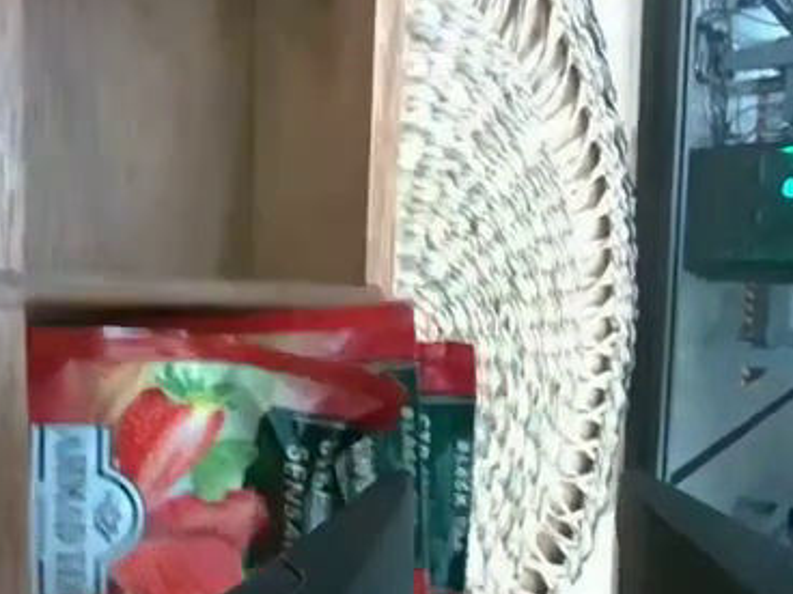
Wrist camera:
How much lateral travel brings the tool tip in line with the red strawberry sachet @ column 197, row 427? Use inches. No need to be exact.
left 2 inches

